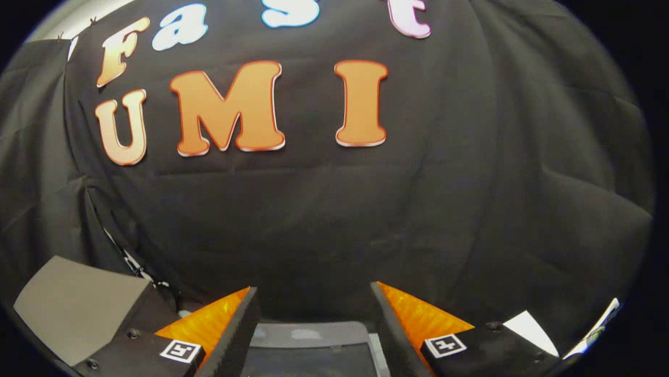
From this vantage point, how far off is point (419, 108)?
Around 69.7 centimeters
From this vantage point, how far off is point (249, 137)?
Around 66.6 centimeters
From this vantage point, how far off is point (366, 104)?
Around 67.6 centimeters
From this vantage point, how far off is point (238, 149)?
Around 67.5 centimeters
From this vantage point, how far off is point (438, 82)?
Around 67.1 centimeters
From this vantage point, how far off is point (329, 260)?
Around 86.6 centimeters
